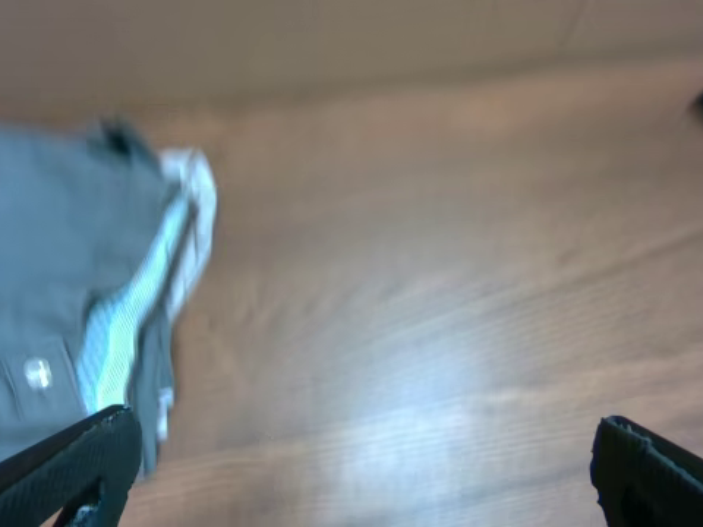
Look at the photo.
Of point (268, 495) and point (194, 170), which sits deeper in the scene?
Point (194, 170).
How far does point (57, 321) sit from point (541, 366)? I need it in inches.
15.8 inches.
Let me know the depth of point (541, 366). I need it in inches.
17.2 inches.
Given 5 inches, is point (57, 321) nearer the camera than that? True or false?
False.
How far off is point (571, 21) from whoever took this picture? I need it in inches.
21.5 inches.
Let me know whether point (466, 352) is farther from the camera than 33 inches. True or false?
False.
